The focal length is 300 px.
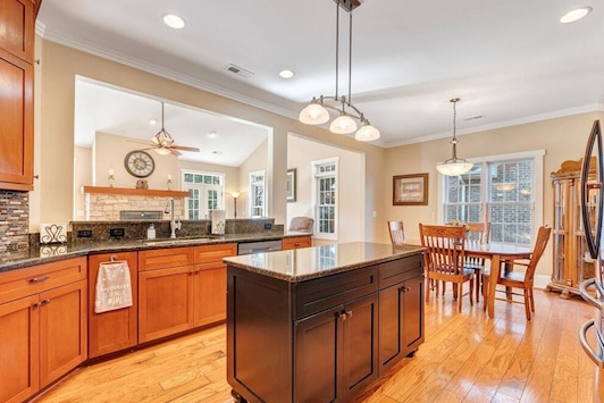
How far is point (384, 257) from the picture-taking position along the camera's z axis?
1.92 m

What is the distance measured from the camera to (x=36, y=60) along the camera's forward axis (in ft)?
7.61

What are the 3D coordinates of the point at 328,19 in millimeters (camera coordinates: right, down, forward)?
(214, -1452, 2480)

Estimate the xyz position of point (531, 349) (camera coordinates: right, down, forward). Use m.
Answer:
(1.95, 1.26, 2.49)

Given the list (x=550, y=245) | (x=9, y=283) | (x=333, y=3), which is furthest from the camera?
(x=550, y=245)

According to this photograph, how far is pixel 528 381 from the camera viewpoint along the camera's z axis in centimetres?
202

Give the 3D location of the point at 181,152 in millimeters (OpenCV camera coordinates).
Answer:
(-2408, -959, 6021)

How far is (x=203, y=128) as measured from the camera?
7.25 meters

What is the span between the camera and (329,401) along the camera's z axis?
157 cm

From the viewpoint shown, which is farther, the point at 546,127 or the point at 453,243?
the point at 546,127

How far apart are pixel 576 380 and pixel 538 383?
275 mm

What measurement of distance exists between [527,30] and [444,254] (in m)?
2.23

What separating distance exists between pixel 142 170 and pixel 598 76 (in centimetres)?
824

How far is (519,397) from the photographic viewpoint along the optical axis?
6.04ft

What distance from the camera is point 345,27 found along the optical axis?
2.57 metres

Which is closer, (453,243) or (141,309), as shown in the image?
(141,309)

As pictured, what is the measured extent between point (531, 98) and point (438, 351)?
11.8 ft

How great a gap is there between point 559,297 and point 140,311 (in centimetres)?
503

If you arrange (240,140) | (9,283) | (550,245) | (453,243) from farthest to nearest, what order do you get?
(240,140) → (550,245) → (453,243) → (9,283)

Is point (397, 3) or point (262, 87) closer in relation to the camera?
point (397, 3)

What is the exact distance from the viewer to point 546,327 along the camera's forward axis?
2938 millimetres

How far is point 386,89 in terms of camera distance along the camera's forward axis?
378 centimetres

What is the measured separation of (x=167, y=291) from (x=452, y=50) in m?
3.42
